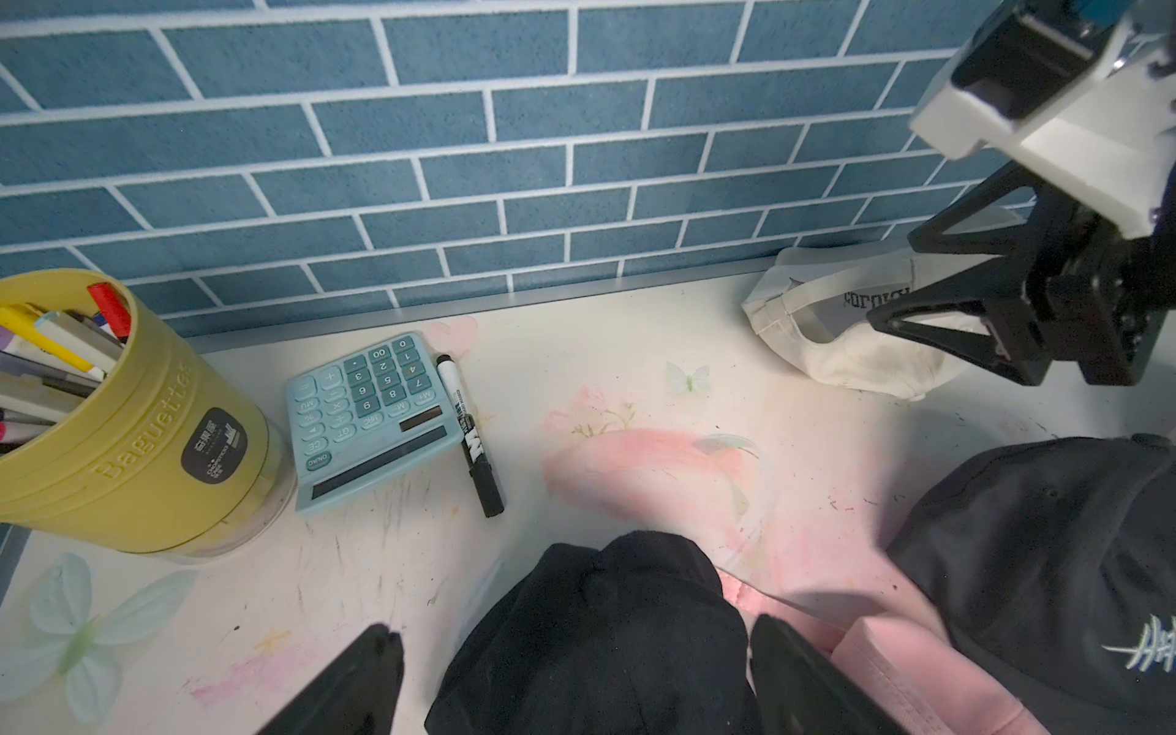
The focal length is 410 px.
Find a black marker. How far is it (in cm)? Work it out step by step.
Location: (447, 369)
Endpoints: (441, 354), (495, 515)
Size in pixels = sqrt((495 - 441)^2 + (515 - 354)^2) = 170 px
Real size ≈ 14.5 cm
Depth = focal length * real size / size in pixels = 410 * 14.5 / 170 = 35.0 cm
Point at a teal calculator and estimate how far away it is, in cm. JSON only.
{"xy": [373, 417], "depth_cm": 32.6}
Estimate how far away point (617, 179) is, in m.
0.370
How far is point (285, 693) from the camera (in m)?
0.257
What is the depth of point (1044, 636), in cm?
24.2
